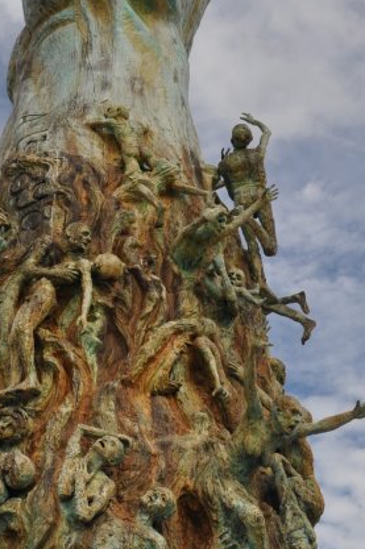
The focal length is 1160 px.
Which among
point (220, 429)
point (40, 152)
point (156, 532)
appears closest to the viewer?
point (156, 532)

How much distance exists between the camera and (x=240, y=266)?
36.3 ft

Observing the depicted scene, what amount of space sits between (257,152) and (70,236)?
9.21ft

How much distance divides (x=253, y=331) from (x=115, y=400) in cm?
207

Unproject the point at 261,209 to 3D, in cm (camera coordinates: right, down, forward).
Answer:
(78, -64, 1161)

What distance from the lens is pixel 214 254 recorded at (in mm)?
10153

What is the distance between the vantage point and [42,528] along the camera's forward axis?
26.5 ft

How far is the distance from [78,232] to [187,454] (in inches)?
89.8

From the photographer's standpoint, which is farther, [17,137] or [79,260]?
[17,137]

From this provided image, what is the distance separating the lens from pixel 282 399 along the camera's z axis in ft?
33.0

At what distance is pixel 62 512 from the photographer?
26.5ft

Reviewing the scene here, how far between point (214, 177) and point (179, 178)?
101cm

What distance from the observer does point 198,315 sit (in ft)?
32.5

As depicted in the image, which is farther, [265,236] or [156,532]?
[265,236]

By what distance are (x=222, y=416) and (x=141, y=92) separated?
12.1 feet

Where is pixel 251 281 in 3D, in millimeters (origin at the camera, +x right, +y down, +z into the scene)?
(646, 59, 11091)

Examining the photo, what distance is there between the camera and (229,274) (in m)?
10.6

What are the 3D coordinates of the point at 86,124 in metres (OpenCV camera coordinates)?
(-0.91, -1.43, 11.00)

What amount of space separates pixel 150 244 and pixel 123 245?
0.30 meters

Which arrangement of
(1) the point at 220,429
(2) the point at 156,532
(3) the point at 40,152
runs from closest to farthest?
(2) the point at 156,532, (1) the point at 220,429, (3) the point at 40,152

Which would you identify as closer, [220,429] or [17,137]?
[220,429]

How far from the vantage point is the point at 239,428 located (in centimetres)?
886

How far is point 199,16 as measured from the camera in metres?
13.4
